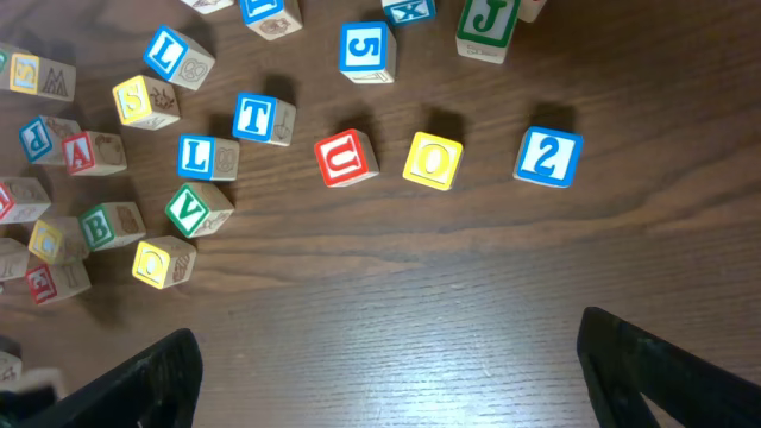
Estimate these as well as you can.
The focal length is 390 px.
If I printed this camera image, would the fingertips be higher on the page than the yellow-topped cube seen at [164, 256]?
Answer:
No.
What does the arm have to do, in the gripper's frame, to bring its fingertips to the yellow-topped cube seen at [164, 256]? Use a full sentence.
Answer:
In the gripper's own frame, the offset from the fingertips to the yellow-topped cube seen at [164, 256] is 16.0 cm left, 7.8 cm down and 17.5 cm forward.
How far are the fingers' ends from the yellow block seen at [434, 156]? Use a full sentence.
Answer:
The gap between the jaw tips and the yellow block seen at [434, 156] is about 15.8 cm.
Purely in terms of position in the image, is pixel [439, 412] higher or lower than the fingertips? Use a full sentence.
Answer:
In the image, pixel [439, 412] appears lower than the fingertips.
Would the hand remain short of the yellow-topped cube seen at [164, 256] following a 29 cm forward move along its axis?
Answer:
No
